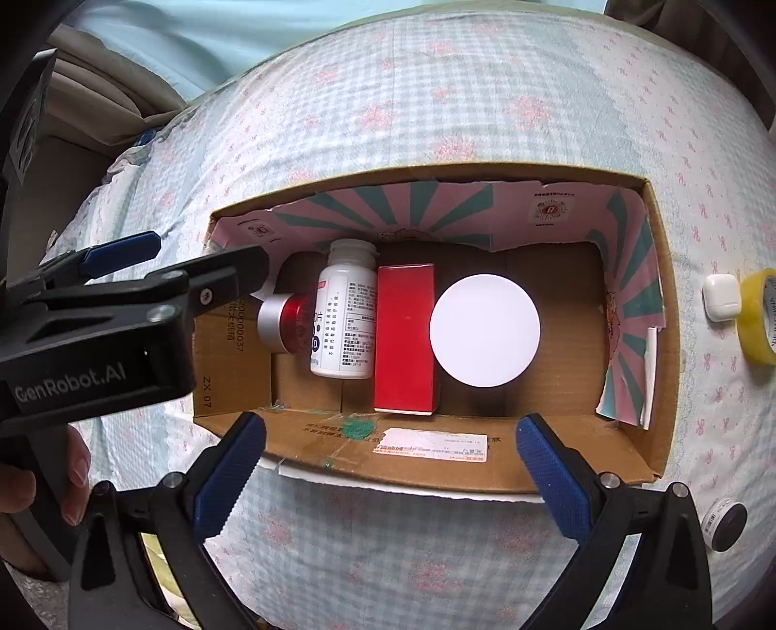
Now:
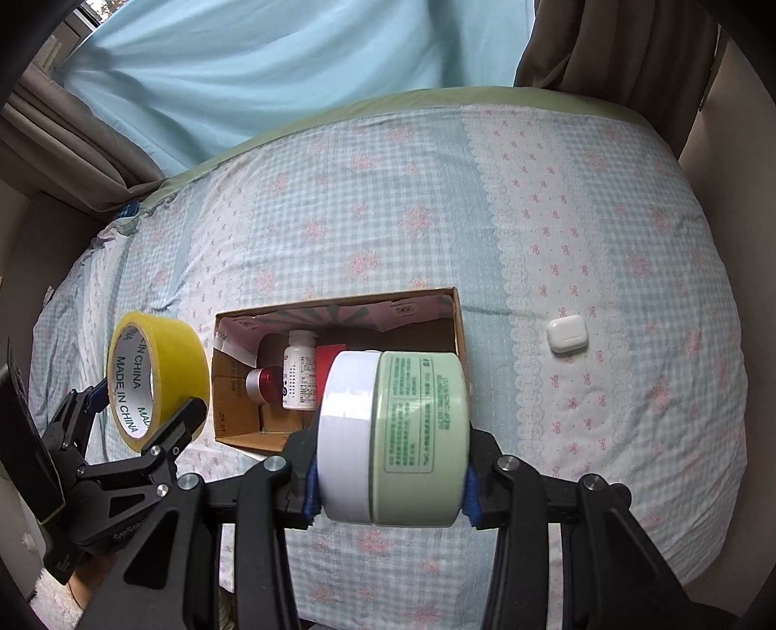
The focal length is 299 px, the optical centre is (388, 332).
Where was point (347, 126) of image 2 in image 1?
[417, 19]
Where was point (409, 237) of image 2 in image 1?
[522, 128]
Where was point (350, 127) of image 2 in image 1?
[420, 20]
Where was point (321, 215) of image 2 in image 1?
[386, 99]
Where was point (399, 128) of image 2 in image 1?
[485, 23]
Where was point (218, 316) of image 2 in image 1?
[215, 216]
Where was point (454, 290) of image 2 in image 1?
[646, 182]
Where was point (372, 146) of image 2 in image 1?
[452, 35]
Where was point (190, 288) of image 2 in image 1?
[197, 205]
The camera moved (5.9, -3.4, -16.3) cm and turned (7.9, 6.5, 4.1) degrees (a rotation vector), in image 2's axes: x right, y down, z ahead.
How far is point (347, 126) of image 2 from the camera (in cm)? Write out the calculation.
In image 1: (417, 19)
Lens distortion: too large to triangulate
Depth by eye ≈ 49.3 cm
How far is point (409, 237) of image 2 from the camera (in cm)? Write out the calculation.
In image 1: (522, 128)
Lens distortion: too large to triangulate
Depth by eye ≈ 41.8 cm
